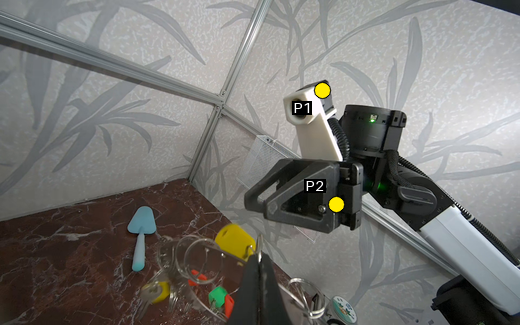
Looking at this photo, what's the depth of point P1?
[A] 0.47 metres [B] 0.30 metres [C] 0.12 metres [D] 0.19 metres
D
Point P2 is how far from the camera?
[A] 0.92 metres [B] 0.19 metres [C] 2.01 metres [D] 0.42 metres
B
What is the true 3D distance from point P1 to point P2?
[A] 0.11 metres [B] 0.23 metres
A
